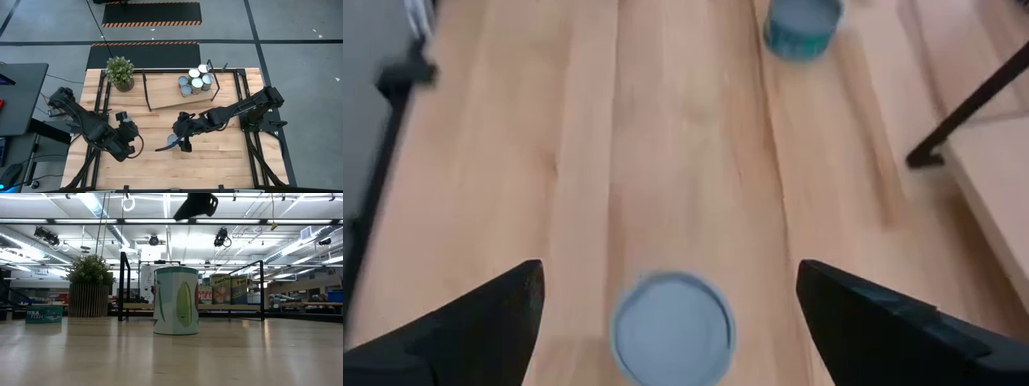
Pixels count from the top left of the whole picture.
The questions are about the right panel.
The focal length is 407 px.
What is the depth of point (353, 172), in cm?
35.7
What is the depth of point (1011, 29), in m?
0.371
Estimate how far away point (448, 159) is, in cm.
35.6
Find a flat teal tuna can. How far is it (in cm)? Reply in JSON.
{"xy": [802, 20], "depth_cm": 35.3}
